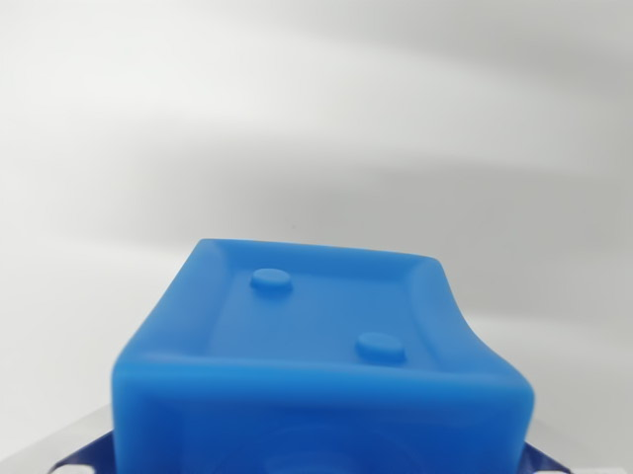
Prompt: Checking: how far is pixel (565, 24) from my camera right now (metres)? Use a full sentence.
Response: The distance from the camera to pixel (565, 24) is 0.168 m.

Prompt: What is the distance between the camera and pixel (580, 259) (metres)? Use a full sentence.
Response: The depth of pixel (580, 259) is 0.192 m.

Prompt: How far is pixel (179, 182) from where the picture was taken (metres)? Use a full sentence.
Response: Relative to the camera, pixel (179, 182) sits at a depth of 0.183 m.

